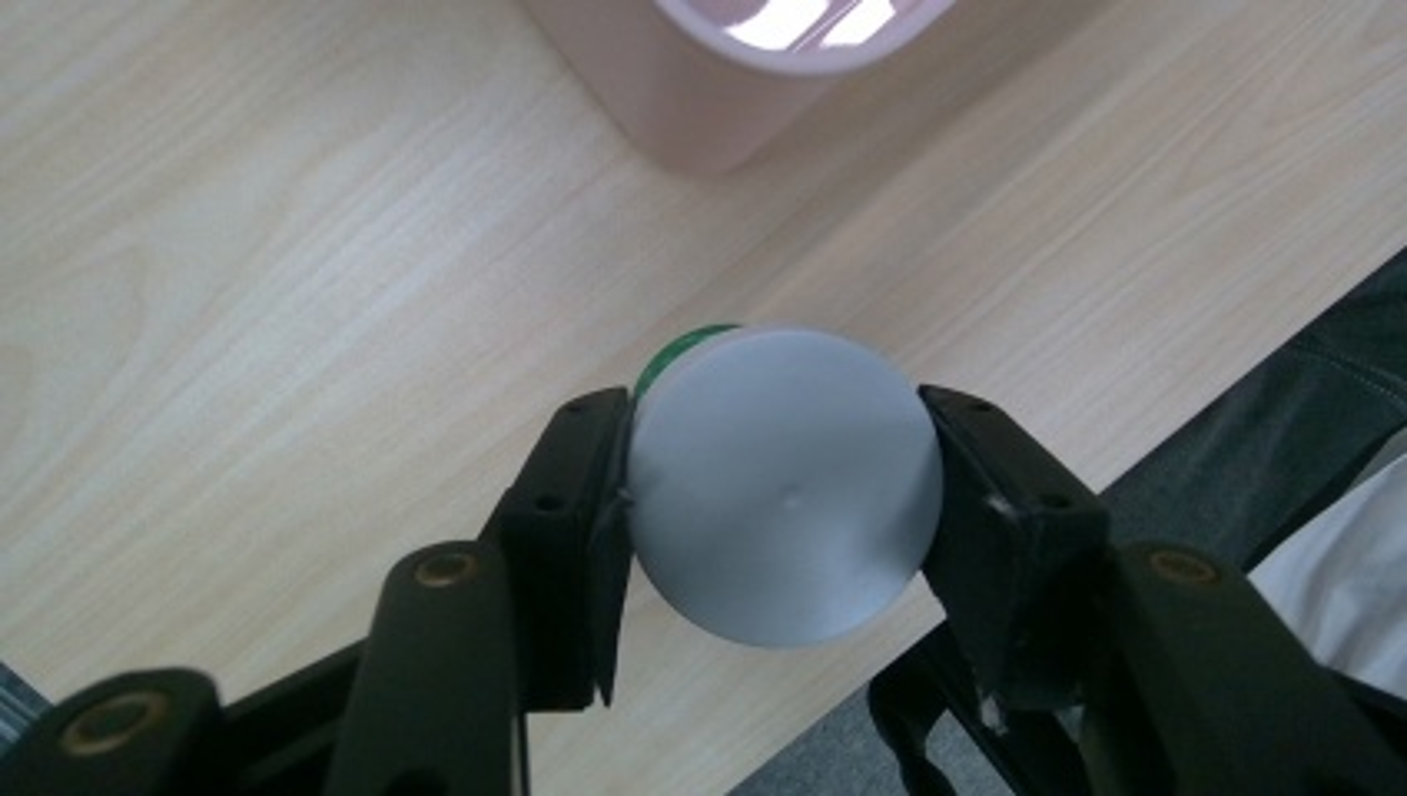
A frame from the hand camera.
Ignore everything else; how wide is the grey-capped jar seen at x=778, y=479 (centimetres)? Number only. 4.0
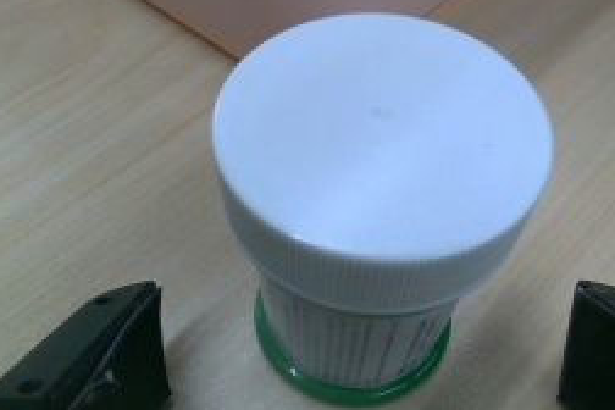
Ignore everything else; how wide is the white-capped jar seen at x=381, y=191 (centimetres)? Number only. 3.8
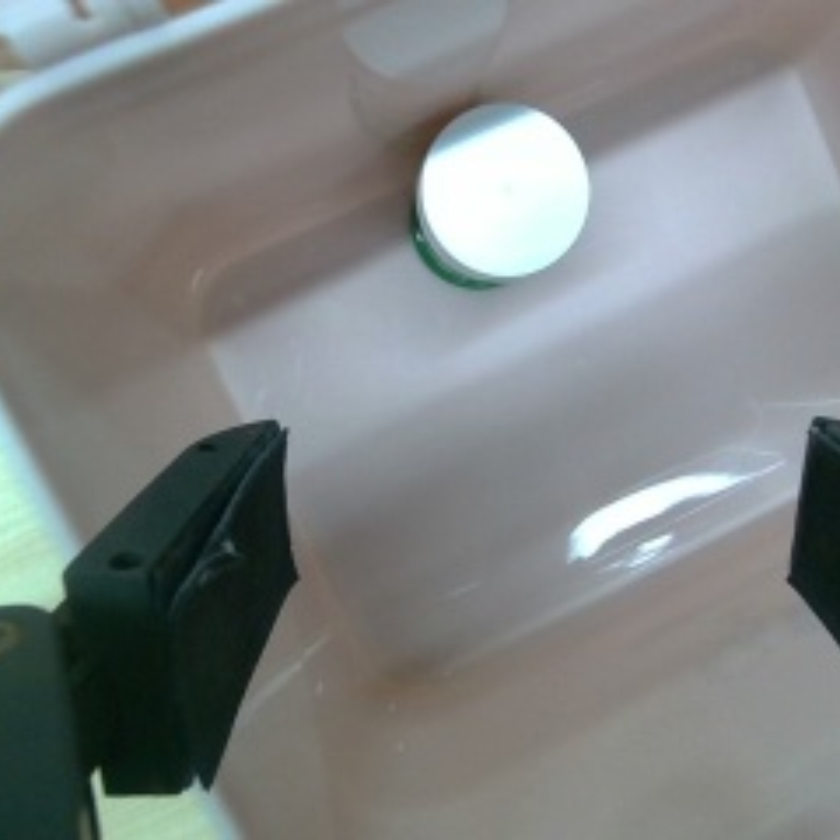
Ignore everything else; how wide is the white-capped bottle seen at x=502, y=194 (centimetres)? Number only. 4.1
